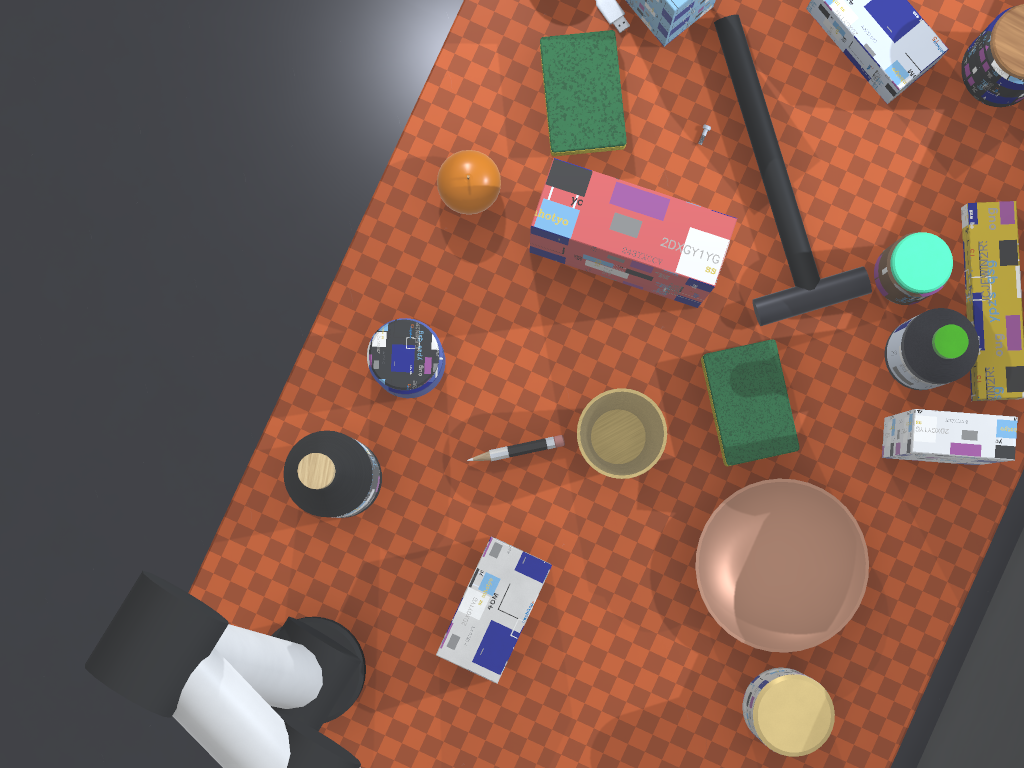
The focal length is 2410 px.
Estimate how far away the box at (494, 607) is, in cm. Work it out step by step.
Physical size ≈ 12.0 cm
Endpoints: (466, 669), (521, 550)
Size in pixels = √((521 − 466)² + (669 − 550)²) = 131 px
Depth = focal length × physical size / size in pixels = 2410 × 12.0 / 131 = 220.8 cm
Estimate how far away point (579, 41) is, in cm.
229.2
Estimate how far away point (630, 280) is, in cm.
226.3
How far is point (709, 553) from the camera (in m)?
2.275
